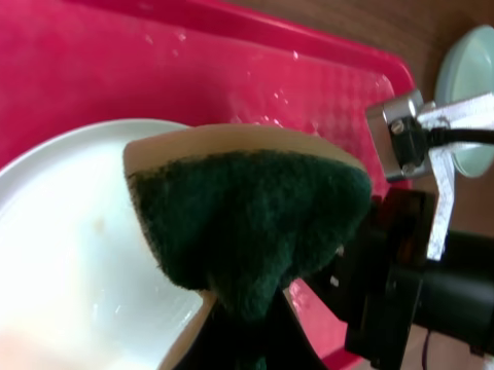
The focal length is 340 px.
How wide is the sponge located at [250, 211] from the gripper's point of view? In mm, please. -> 34
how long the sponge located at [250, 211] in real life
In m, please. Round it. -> 0.05
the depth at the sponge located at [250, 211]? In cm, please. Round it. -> 7
